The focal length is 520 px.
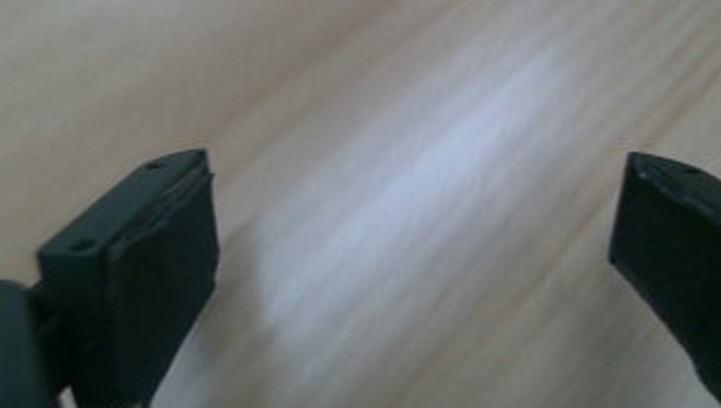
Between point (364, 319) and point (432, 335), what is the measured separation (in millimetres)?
15

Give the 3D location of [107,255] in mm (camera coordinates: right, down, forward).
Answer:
(-32, 6, 66)

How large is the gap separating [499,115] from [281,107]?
55 millimetres

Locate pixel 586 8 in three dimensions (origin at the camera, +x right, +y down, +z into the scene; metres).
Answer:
(0.065, -0.056, 0.142)

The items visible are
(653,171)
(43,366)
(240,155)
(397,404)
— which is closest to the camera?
(43,366)

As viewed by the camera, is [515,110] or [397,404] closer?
[397,404]

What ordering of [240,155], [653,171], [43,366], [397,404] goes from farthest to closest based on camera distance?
1. [240,155]
2. [397,404]
3. [653,171]
4. [43,366]

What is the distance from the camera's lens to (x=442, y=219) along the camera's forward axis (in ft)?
0.392

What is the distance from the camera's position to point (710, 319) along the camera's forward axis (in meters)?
0.072

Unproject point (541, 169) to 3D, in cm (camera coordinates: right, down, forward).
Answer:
(4.4, -0.8, 12.4)

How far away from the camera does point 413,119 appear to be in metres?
0.129

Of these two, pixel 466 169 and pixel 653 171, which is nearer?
pixel 653 171

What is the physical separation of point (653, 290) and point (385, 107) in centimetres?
7.4

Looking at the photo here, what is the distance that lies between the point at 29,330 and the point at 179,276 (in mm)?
23

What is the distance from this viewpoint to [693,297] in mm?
75

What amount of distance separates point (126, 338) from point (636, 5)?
15.2 centimetres

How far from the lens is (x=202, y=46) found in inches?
5.39

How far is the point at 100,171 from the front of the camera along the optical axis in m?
0.124

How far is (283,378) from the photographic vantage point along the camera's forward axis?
4.21 inches

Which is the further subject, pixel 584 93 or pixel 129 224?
pixel 584 93

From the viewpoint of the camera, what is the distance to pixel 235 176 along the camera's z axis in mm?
123

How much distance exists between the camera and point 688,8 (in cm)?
14.2

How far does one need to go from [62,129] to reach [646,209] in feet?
0.425
